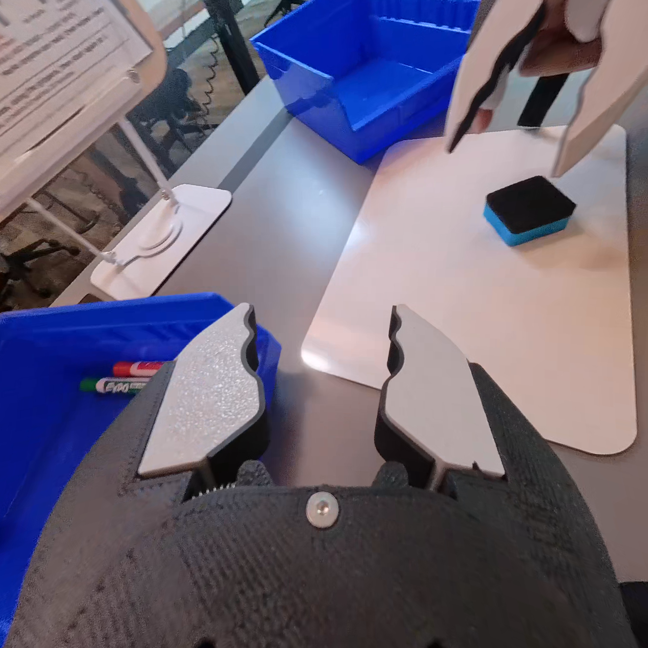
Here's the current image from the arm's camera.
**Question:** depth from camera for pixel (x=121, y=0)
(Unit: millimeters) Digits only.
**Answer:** 289

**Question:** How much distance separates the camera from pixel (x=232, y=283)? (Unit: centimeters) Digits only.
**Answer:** 33.1

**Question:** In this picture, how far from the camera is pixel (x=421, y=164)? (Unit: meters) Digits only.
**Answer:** 0.326

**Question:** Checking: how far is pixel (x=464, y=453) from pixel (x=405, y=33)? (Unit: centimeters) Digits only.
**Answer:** 59.2

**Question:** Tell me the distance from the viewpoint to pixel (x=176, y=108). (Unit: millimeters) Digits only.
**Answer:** 2090

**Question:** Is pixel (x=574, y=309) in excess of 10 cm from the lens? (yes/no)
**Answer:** yes

